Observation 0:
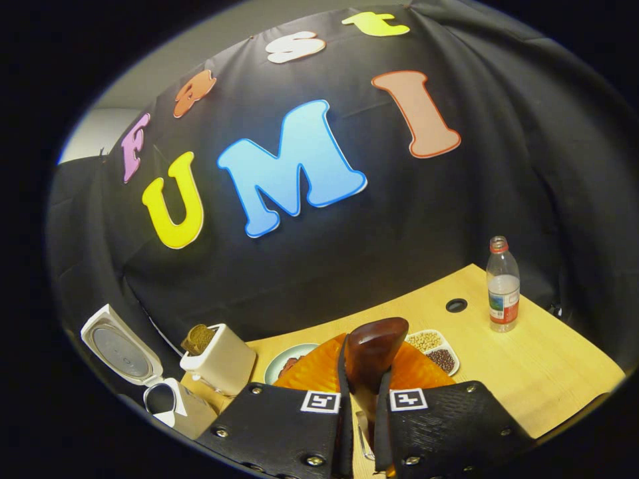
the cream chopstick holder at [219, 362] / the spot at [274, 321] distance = 24.7 cm.
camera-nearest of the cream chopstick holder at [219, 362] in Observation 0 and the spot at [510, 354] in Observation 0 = The spot at [510, 354] in Observation 0.
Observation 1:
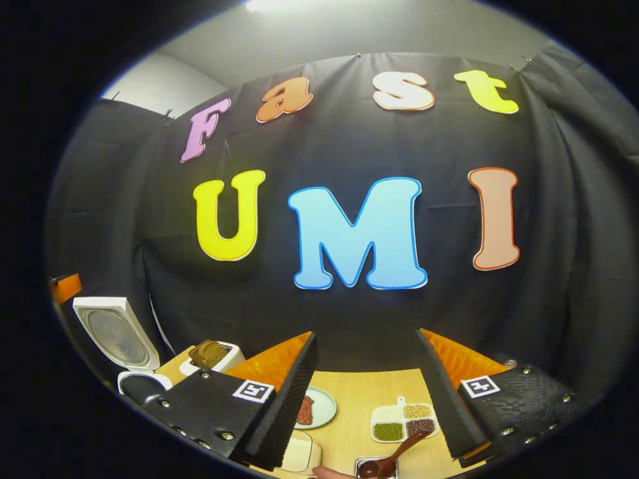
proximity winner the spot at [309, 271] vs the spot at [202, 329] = The spot at [309, 271].
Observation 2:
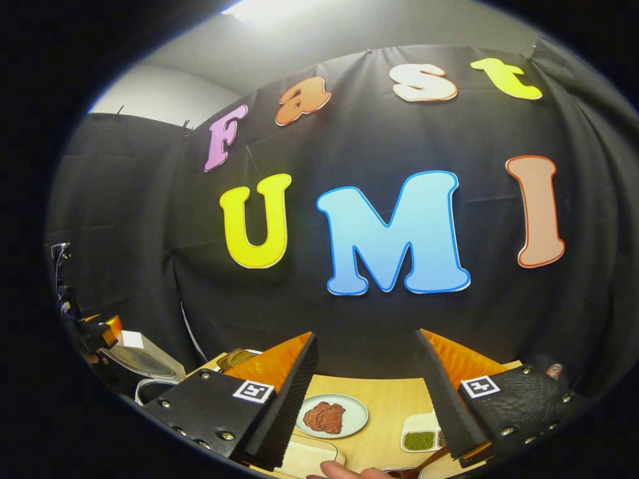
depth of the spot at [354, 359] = 50.4 cm.
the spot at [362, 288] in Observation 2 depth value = 47.4 cm.
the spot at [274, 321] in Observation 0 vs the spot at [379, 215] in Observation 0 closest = The spot at [379, 215] in Observation 0.
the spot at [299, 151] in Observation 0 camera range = 45.8 cm.
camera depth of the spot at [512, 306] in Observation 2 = 31.0 cm.
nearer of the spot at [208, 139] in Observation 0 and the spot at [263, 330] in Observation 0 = The spot at [208, 139] in Observation 0.
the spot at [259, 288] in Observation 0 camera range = 58.2 cm.
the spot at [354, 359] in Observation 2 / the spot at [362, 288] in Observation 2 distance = 25.5 cm.
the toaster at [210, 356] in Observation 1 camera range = 42.2 cm.
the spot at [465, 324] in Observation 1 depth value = 41.8 cm.
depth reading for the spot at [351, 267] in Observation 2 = 48.5 cm.
